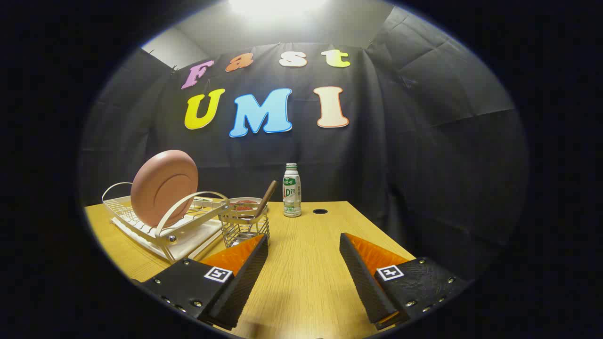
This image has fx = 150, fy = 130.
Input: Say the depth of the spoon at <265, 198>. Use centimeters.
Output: About 30.9 cm.
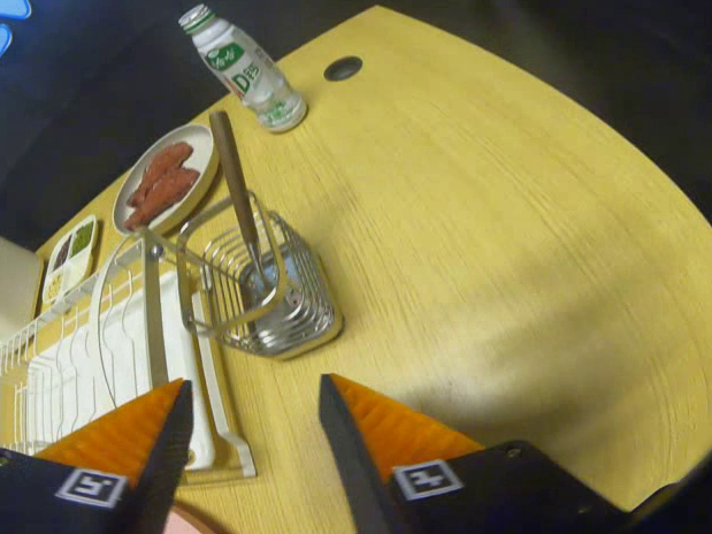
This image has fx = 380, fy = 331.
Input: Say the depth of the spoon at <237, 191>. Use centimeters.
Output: About 22.4 cm.
